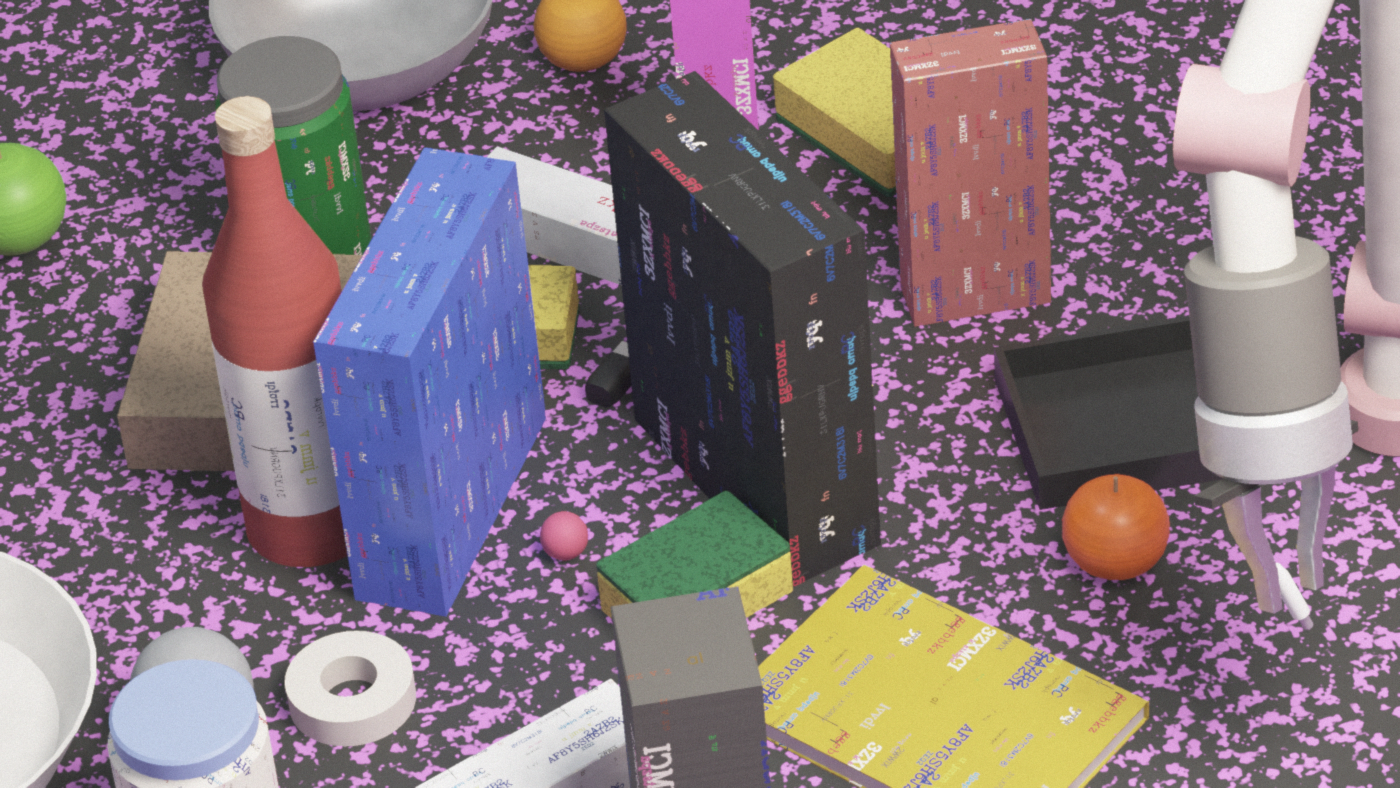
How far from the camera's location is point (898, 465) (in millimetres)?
2617

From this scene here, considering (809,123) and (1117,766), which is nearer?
(1117,766)

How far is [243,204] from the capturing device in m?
2.44

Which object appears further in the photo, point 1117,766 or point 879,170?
point 879,170

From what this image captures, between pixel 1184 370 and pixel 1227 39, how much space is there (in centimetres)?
32.8

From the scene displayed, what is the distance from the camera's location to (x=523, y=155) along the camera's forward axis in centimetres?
285.7

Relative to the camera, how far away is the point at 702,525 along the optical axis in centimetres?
253.4

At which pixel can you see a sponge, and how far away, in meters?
[701, 559], 2.513 meters

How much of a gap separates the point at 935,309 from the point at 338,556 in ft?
1.30

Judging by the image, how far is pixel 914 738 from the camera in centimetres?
243.2

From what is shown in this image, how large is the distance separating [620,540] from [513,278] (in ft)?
0.54

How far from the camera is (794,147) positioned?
9.334ft

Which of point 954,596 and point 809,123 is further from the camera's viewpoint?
point 809,123

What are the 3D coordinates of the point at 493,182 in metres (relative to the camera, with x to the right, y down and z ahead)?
(-0.116, -0.119, 2.523)

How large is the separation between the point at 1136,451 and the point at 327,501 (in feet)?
1.54

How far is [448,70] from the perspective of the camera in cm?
286.8

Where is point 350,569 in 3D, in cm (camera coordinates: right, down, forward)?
(-19.8, 9.9, 254.4)

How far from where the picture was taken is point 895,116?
2.64 m
